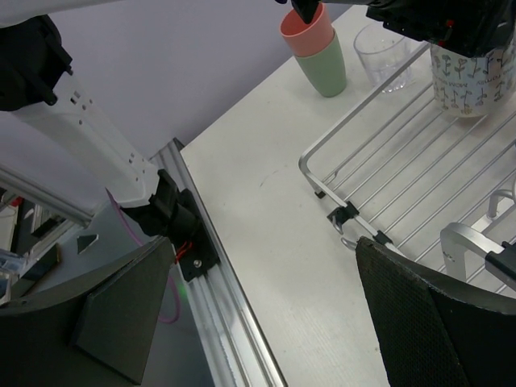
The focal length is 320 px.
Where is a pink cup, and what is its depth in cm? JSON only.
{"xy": [307, 39], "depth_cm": 48.9}
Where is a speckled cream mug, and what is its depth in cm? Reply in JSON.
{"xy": [473, 86], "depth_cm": 34.8}
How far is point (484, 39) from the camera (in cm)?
25.3
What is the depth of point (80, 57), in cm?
59.8
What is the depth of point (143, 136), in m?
0.75
